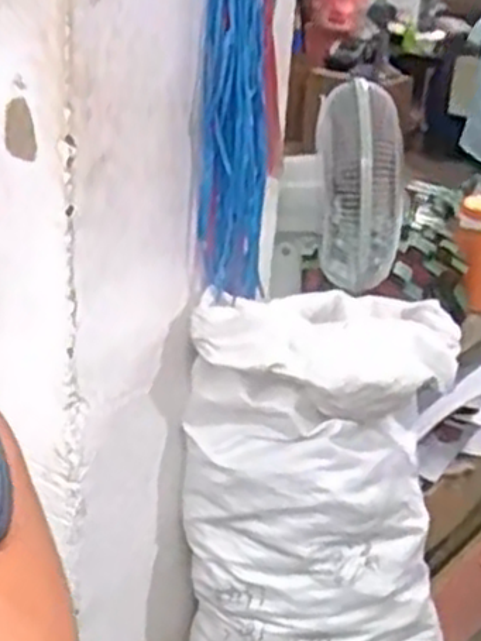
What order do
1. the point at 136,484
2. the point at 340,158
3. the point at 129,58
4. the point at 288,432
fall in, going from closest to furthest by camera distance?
1. the point at 129,58
2. the point at 288,432
3. the point at 136,484
4. the point at 340,158

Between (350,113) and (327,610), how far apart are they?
0.776 metres

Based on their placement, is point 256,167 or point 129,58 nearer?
point 129,58

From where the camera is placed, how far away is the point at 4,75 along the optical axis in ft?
3.698

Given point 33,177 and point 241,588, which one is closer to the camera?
point 33,177

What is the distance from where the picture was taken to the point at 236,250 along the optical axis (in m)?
1.407

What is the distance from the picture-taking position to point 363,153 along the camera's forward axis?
1.570m

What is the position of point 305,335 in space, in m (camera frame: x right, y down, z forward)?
(0.090, 0.021, 1.360)

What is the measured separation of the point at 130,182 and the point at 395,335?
425mm

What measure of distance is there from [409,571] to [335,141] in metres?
0.699

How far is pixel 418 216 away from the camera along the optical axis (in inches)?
106.06

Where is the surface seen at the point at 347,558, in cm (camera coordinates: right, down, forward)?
(15.1, 33.6, 136.1)

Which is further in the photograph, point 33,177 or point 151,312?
point 151,312

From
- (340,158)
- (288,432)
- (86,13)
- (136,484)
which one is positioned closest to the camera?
(86,13)

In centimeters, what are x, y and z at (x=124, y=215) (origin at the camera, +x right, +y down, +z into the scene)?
(-15.5, -14.1, 128.4)

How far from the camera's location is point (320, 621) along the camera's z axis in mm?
1379

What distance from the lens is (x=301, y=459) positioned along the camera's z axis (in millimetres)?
1338

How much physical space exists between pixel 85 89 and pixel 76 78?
27mm

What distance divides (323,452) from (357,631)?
28.1cm

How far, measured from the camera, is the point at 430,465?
2.283 meters

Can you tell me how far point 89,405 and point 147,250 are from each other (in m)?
0.230

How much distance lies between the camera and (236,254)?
4.626 ft

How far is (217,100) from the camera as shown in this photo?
1279 millimetres
